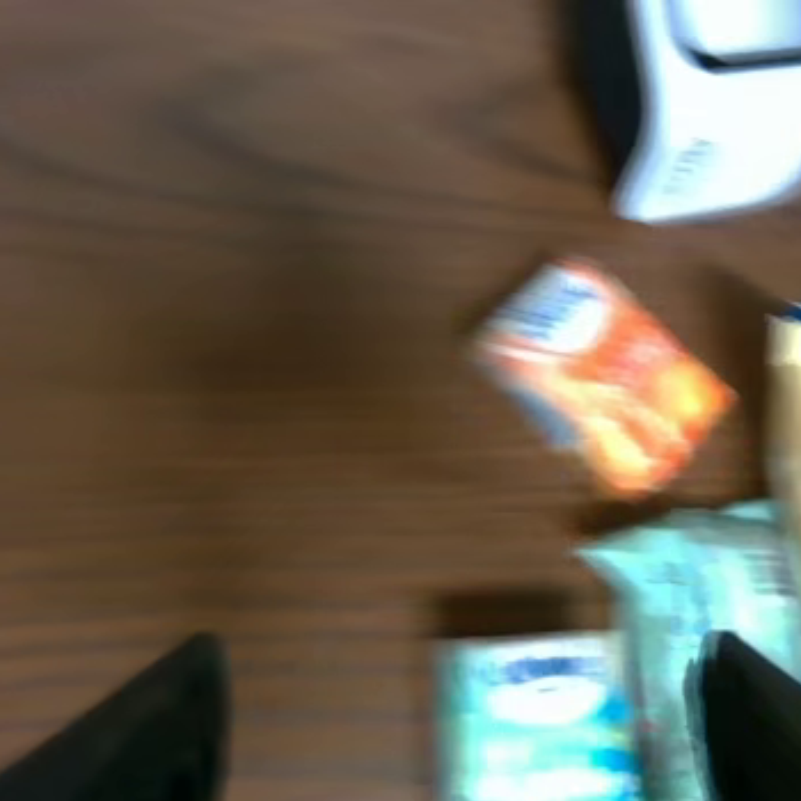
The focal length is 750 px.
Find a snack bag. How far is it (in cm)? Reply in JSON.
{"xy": [625, 401], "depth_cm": 24.0}
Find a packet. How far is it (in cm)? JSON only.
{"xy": [538, 754], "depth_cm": 20.7}
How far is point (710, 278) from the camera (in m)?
0.306
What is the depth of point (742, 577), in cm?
23.7
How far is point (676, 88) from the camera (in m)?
0.246
